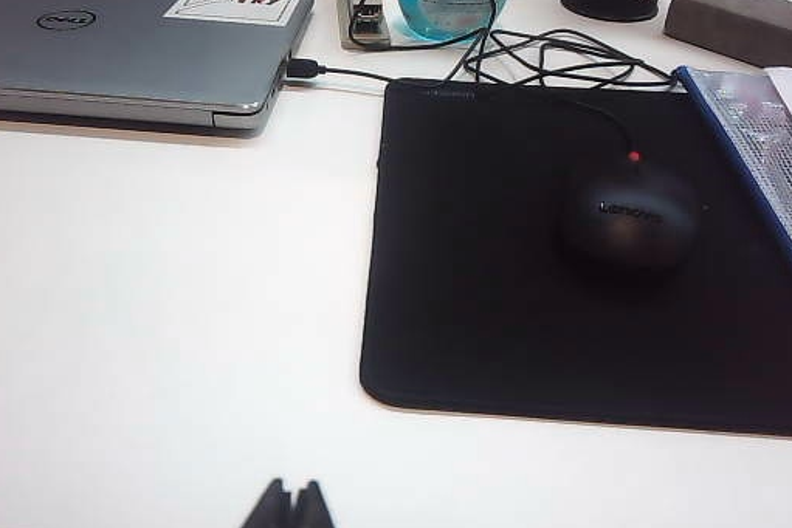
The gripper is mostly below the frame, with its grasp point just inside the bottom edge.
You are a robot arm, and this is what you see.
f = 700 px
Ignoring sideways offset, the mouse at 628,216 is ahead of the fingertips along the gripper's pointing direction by 8.4 inches.
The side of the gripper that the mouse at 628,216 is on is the right.
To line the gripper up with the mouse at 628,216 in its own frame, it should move 4.8 inches right and 3.0 inches down.
